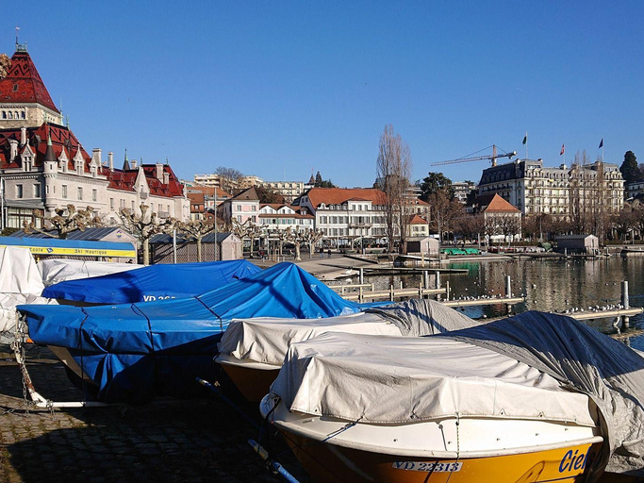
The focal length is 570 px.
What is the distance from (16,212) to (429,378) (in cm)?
6740

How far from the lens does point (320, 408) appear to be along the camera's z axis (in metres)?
6.12

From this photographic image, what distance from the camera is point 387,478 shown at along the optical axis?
19.4ft

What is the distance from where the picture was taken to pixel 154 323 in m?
10.3

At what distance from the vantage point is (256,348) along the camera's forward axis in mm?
8988

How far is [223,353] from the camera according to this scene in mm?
9546

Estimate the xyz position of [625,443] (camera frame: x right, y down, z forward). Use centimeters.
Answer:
(355, 237, 674)

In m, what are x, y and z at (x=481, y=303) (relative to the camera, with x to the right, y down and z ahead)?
(8.07, 3.13, 29.05)

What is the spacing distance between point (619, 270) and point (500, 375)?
61.8 meters

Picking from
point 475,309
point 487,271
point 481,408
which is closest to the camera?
point 481,408

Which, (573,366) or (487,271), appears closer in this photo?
(573,366)

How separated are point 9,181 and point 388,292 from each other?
2268 inches

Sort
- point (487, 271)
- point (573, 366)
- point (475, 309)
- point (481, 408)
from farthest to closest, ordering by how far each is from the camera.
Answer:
point (487, 271) > point (475, 309) > point (573, 366) > point (481, 408)

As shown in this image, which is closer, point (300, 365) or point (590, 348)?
point (300, 365)

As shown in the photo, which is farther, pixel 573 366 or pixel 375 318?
pixel 375 318

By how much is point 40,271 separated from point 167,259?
2482cm

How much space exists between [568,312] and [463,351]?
61.6 ft

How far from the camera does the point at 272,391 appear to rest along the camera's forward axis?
6837 mm

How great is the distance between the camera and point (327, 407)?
6085 mm

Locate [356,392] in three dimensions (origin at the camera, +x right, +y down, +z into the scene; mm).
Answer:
(368, 1601, 6040)

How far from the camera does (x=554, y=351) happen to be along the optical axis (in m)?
7.44

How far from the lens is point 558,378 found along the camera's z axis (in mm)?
6869

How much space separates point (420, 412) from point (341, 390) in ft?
2.79
